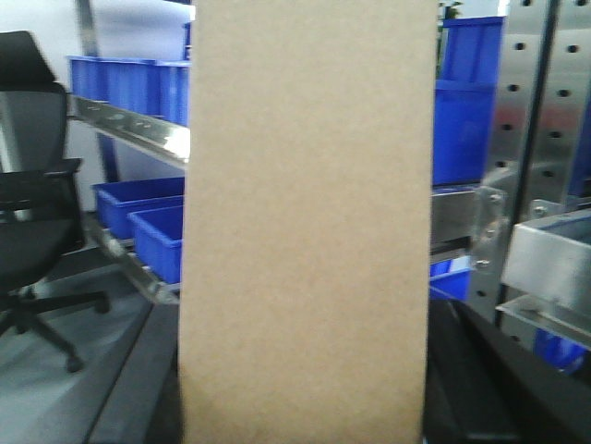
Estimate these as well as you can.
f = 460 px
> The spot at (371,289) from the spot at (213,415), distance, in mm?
39
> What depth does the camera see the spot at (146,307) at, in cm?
11
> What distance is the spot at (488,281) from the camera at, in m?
0.66
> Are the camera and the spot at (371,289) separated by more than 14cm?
no
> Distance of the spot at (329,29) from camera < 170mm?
yes
